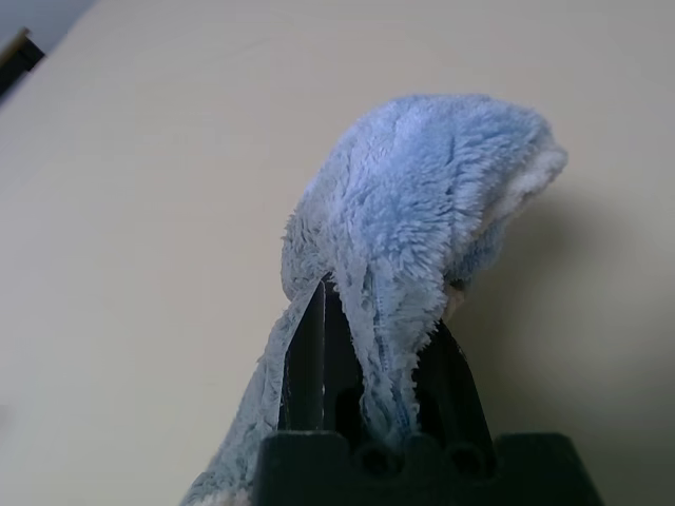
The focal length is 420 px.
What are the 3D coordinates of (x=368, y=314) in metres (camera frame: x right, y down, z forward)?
(0.007, 0.012, 0.083)

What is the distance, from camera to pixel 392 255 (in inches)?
3.30

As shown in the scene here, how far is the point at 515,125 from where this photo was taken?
93 millimetres

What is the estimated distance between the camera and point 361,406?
0.080 meters

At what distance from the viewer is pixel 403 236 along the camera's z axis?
0.085 meters

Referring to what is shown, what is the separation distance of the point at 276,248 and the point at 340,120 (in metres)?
0.081

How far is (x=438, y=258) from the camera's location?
0.084 m

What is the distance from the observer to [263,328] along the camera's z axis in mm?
180

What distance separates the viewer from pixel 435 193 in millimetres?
87

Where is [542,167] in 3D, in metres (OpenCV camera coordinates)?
(0.048, -0.019, 0.094)

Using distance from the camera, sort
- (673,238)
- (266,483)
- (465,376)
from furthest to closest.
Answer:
(673,238) → (465,376) → (266,483)

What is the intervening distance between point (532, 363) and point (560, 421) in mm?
17

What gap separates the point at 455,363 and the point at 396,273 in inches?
0.87

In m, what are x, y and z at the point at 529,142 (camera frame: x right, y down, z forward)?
(0.044, -0.025, 0.093)

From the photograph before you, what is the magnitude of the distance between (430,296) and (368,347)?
16mm

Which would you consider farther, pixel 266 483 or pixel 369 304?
pixel 369 304

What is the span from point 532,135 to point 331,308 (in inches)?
2.35

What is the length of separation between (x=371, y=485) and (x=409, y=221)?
0.049 metres

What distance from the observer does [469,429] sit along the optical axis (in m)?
0.072

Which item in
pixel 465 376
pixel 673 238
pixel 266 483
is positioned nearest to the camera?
pixel 266 483

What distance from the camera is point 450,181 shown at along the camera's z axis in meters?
0.088

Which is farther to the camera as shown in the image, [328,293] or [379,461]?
[328,293]
